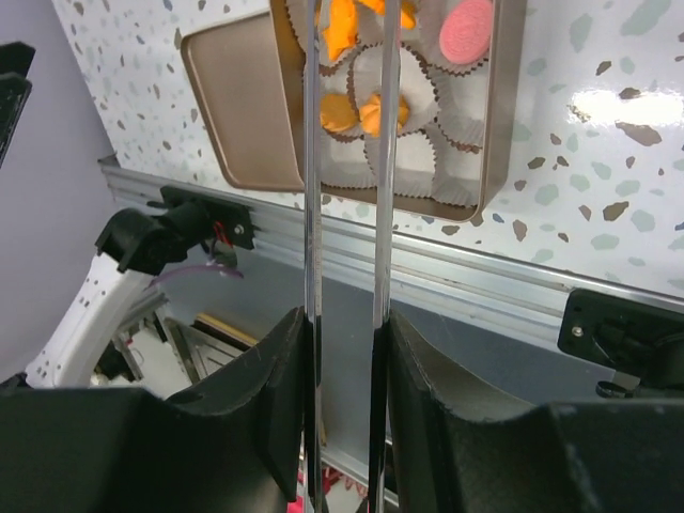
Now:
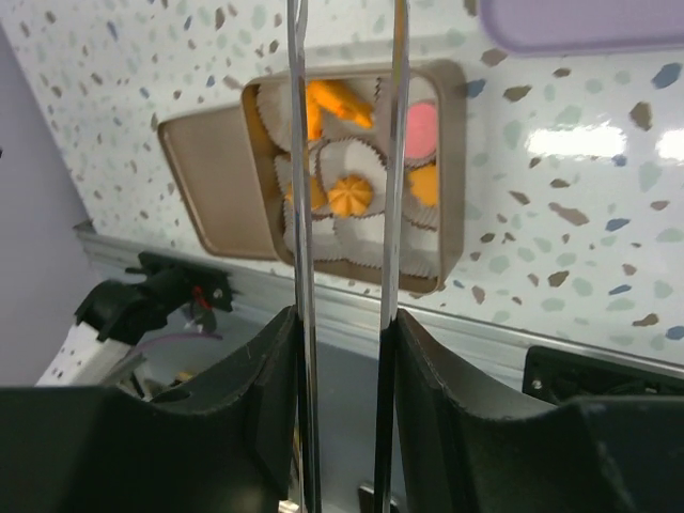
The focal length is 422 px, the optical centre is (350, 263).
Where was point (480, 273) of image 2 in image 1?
[524, 204]
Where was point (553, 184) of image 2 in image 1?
[622, 94]
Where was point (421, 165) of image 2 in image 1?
[468, 71]
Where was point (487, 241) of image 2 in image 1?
[536, 166]
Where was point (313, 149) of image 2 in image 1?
[346, 59]
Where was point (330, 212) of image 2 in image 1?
[361, 132]
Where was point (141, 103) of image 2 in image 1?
[164, 16]
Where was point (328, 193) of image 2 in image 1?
[360, 110]
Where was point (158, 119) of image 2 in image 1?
[182, 33]
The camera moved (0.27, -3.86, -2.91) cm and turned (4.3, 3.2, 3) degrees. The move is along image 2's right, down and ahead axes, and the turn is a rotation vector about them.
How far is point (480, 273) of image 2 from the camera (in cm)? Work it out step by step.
Match in image 1: (524, 204)
Lens distortion: small
Corrected for the turn = (524, 204) rotated by (-4.3, -3.2, -3) degrees = (493, 229)
Disparity in y = 229 - 273 = -44 px
Pixels from centre = 229 - 263 = -34 px
Depth = (focal length * move down - pixels from centre * move ahead) / disparity = (422 * (-3.86) - (-34) * (-2.91)) / (-44) = (-1628.92 - 98.94) / (-44) = -1727.86 / (-44) = 39.3 cm
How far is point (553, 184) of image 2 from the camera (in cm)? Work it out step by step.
Match in image 1: (622, 94)
Lens distortion: small
Corrected for the turn = (622, 94) rotated by (-4.3, -3.2, -3) degrees = (575, 122)
Disparity in y = 122 - 184 = -62 px
Pixels from centre = 122 - 263 = -141 px
Depth = (focal length * move down - pixels from centre * move ahead) / disparity = (422 * (-3.86) - (-141) * (-2.91)) / (-62) = (-1628.92 - 410.31) / (-62) = -2039.23 / (-62) = 32.9 cm
